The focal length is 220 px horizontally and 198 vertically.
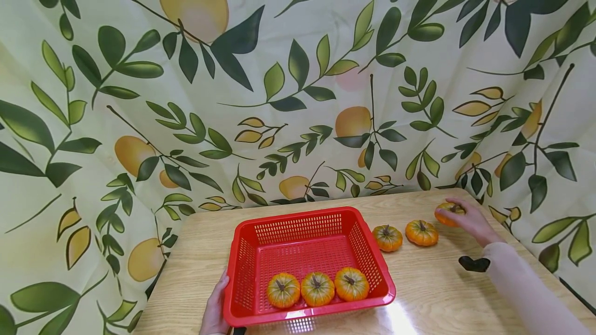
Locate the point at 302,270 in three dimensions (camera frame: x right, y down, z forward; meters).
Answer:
(0.017, 0.306, 0.576)

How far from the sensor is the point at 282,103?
52.3cm

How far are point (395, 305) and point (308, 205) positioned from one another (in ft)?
1.28

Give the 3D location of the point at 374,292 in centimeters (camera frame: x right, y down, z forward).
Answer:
(17.0, 30.4, 47.3)

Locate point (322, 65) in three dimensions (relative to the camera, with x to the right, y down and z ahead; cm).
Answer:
(5.6, -24.9, 47.3)

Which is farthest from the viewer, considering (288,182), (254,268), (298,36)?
(288,182)

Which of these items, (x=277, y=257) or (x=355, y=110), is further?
(x=277, y=257)

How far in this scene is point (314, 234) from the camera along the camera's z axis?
652mm

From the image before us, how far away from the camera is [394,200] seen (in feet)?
2.41

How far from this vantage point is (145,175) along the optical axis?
595 millimetres

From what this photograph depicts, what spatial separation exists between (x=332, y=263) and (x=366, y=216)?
0.22 m

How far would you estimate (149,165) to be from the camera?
1.992ft

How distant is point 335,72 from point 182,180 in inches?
22.79

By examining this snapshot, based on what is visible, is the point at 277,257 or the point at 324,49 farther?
the point at 277,257

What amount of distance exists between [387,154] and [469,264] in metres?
0.37

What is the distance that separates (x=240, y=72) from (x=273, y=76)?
0.234 feet

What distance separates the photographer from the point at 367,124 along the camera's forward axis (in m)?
0.58

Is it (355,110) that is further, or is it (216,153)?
(216,153)

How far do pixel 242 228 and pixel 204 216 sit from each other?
26.0 cm

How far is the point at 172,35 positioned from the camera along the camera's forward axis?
419mm

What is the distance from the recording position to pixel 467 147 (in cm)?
63.4

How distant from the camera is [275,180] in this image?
0.71 meters

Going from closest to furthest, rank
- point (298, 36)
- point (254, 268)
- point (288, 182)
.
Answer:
point (298, 36) → point (254, 268) → point (288, 182)
